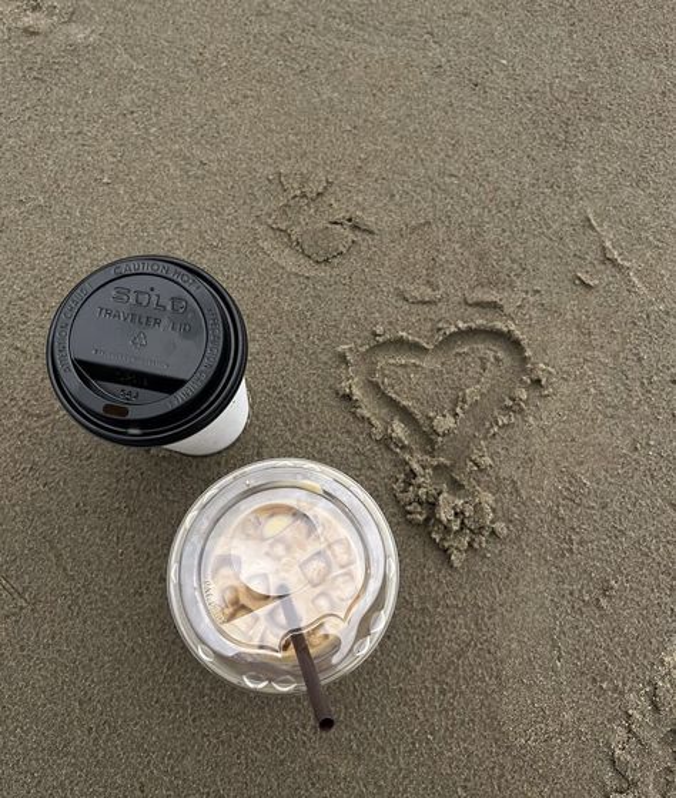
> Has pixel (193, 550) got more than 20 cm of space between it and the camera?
Yep.
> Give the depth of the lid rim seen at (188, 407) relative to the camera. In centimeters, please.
It's 46.2 cm away.
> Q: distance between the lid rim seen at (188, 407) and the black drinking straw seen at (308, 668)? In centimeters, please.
Approximately 12.3 cm.
